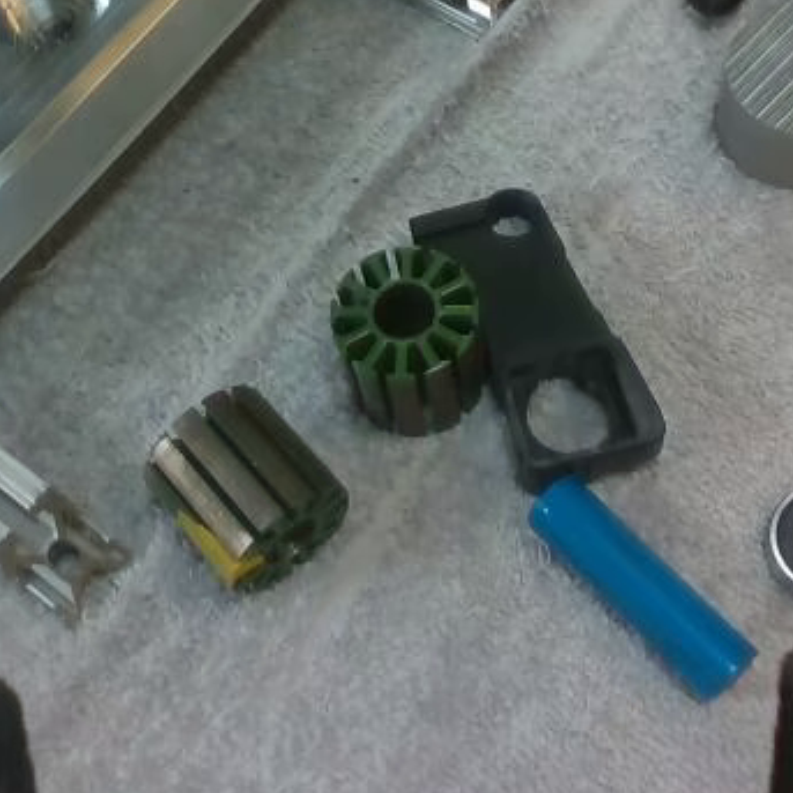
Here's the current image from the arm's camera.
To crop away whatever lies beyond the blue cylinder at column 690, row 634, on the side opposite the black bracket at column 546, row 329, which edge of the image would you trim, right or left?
right
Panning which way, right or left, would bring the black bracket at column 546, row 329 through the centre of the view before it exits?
right
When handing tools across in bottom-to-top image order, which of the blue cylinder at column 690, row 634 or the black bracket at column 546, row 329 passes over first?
the blue cylinder
